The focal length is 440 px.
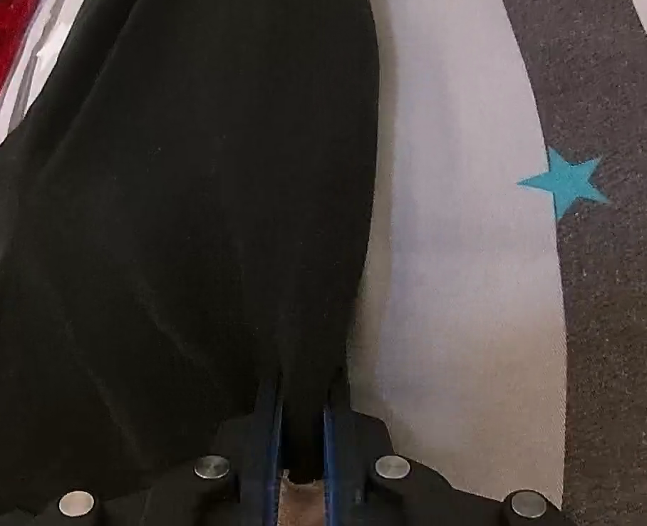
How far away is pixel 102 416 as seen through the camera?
6.61 inches

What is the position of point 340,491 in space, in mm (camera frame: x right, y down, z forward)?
(4, 45, 79)

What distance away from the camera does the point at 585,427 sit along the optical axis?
98 millimetres

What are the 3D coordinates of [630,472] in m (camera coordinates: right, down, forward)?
(0.085, 0.056, 0.089)

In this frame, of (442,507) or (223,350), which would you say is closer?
(442,507)

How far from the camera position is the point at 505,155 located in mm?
123

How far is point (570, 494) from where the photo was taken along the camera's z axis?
3.76 inches

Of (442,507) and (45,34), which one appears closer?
(442,507)

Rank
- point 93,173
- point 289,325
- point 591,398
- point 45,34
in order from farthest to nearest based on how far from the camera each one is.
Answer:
point 45,34
point 93,173
point 289,325
point 591,398

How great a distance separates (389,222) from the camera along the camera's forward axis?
0.138 m

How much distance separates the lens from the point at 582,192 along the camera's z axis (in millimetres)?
110

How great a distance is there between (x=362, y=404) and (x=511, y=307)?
0.175 feet

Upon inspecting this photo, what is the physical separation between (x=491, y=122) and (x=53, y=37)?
0.451 metres

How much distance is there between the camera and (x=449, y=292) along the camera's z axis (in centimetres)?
12.5

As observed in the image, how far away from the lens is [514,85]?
0.125 meters

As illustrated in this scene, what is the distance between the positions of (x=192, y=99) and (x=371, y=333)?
0.126 metres

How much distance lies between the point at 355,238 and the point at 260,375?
5.3 cm

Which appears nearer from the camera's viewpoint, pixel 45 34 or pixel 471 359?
pixel 471 359

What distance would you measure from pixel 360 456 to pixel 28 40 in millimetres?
603

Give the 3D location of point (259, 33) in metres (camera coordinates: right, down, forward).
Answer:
(-0.026, -0.097, 0.166)

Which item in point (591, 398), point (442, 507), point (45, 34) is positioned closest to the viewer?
point (442, 507)

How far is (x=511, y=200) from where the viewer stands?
0.120m
